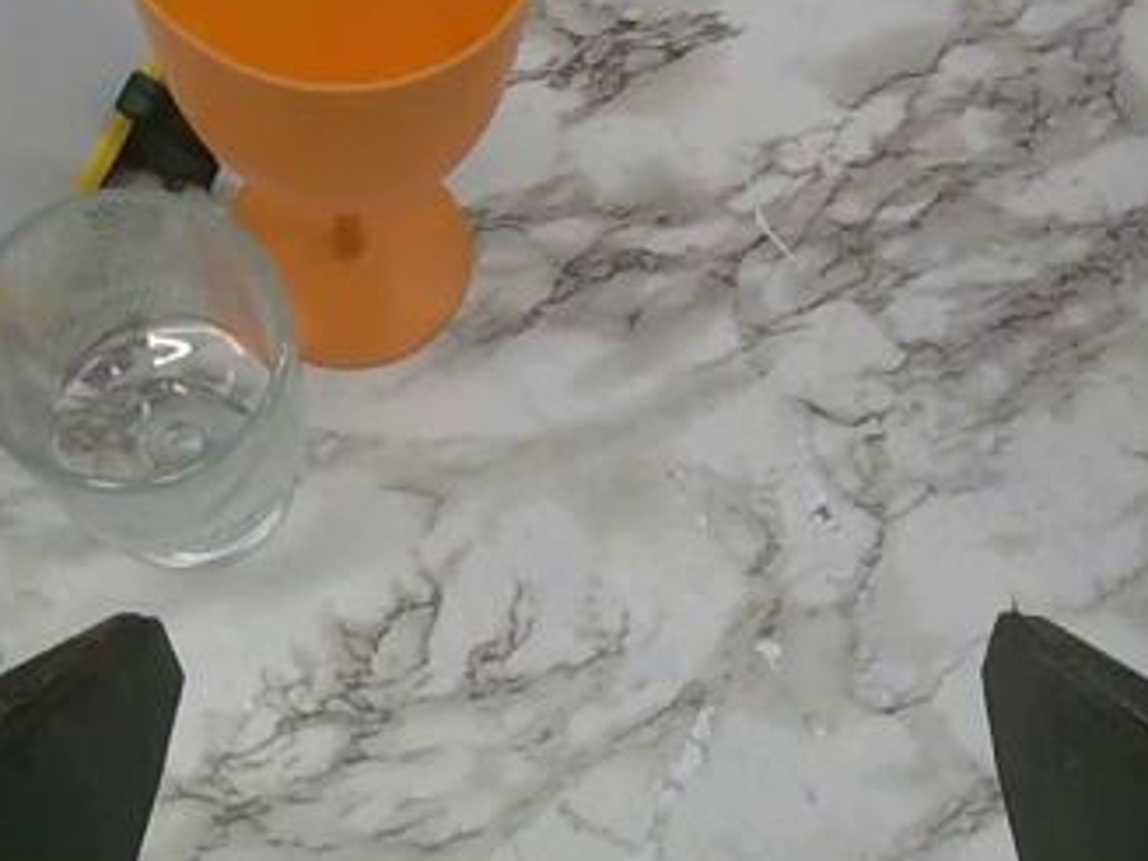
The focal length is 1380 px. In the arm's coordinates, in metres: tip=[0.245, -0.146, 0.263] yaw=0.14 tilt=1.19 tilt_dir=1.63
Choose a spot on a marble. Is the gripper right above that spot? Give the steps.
Marble: pixel (960, 253)
Spot straight below the gripper: (445, 806)
Gap right in the picture ≈ 0.163 m
Gap up in the picture ≈ 0.183 m
Picture right, in the arm's axes = (cos(yaw), sin(yaw)) = (cos(0.14), sin(0.14)) = (0.990, 0.140)
Picture up, in the arm's axes = (-sin(yaw), cos(yaw)) = (-0.140, 0.990)
Move = gap right × picture right + gap up × picture up = 0.163 × (0.990, 0.140) + 0.183 × (-0.140, 0.990) = (0.136, 0.204) m
Goal = tip + move = (0.245, -0.146) + (0.136, 0.204) = (0.381, 0.058) m
Distance to move = √(0.136² + 0.204²) = 0.245 m
Lined up (within 0.02 m)? 0.245 ≥ 0.02, so no
